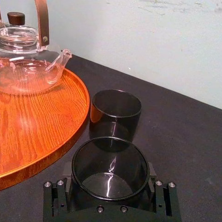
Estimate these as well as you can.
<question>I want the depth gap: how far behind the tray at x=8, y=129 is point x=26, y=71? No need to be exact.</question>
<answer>The camera's distance to point x=26, y=71 is greater than its distance to the tray at x=8, y=129 by 4 cm.</answer>
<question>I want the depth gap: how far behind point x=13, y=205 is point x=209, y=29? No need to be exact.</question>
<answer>The camera's distance to point x=209, y=29 is greater than its distance to point x=13, y=205 by 18 cm.</answer>
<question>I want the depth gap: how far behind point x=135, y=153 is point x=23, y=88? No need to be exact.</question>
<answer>The camera's distance to point x=23, y=88 is greater than its distance to point x=135, y=153 by 12 cm.</answer>
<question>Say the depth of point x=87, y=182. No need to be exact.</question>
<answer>The range from the camera to point x=87, y=182 is 18 cm.</answer>
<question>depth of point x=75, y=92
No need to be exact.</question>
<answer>The estimated depth of point x=75, y=92 from the camera is 35 cm.</answer>
